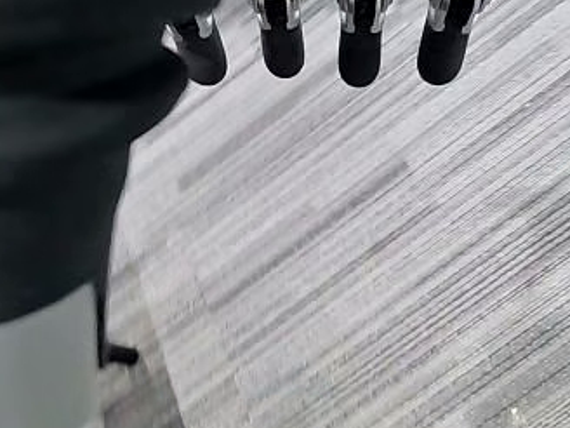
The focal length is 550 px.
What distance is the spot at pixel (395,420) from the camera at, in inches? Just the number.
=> 23.9
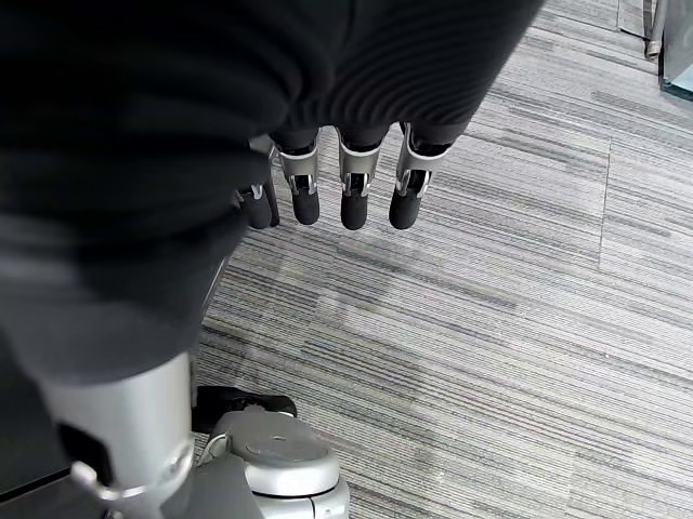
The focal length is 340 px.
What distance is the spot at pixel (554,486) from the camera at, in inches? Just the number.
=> 19.8
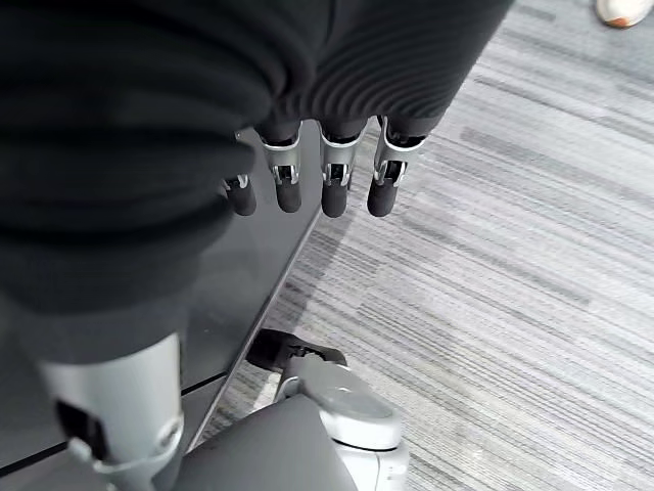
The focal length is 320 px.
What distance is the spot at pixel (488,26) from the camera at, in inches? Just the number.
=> 2.4
